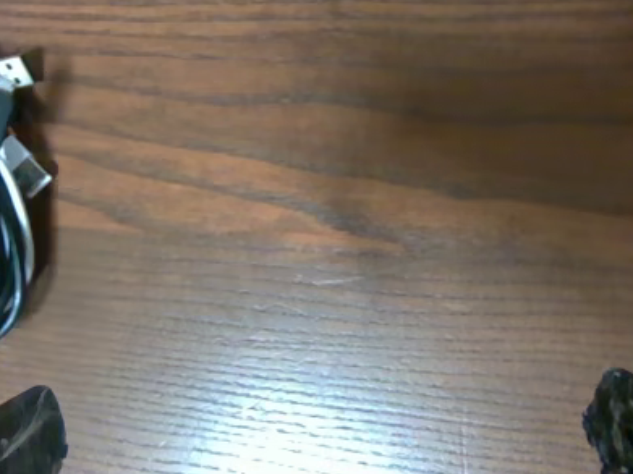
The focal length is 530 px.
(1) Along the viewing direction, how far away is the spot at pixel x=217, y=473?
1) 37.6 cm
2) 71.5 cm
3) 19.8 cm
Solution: 3
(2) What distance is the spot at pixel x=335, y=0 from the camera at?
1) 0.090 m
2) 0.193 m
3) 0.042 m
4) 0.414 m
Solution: 2
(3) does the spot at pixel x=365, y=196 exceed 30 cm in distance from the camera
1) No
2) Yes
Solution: 1
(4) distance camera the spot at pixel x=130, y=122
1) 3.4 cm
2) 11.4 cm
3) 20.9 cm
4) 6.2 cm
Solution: 3
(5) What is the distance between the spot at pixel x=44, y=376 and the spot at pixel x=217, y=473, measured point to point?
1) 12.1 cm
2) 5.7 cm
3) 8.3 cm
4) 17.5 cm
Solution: 3
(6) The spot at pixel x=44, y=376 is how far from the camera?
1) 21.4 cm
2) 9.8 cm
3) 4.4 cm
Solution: 1
